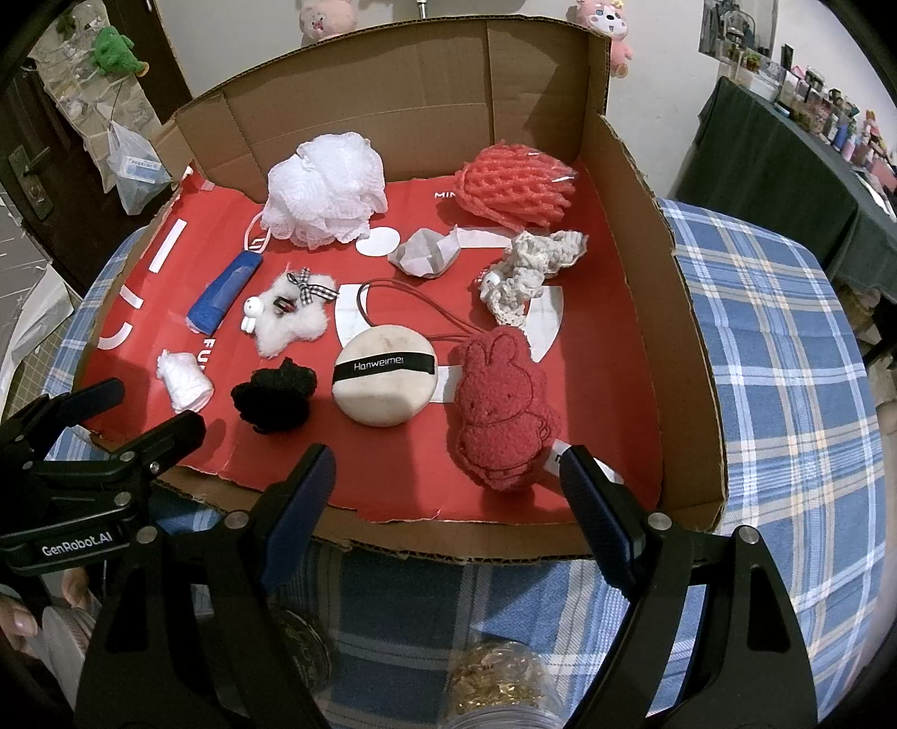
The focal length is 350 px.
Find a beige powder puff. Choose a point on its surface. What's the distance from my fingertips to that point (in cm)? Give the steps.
Where the fingertips would meet: at (448, 453), depth ~ 12.9 cm
Beige powder puff: at (384, 384), depth ~ 16.4 cm
Forward = object depth - fingertip depth = 16.4 - 12.9 = 3.5 cm
Right of the fingertips ~ -3.0 cm
Down from the fingertips ~ -2.4 cm
Total distance = sqrt(forward**2 + right**2 + down**2) = sqrt(3.5**2 + (-3.0)**2 + (-2.4)**2) = 5.2 cm
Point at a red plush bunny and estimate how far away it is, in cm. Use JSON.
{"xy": [502, 406], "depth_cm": 13.3}
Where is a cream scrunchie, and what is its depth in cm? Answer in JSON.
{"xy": [527, 269], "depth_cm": 16.0}
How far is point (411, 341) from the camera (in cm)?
17.3
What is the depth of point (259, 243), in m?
0.254
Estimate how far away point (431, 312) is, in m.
0.197
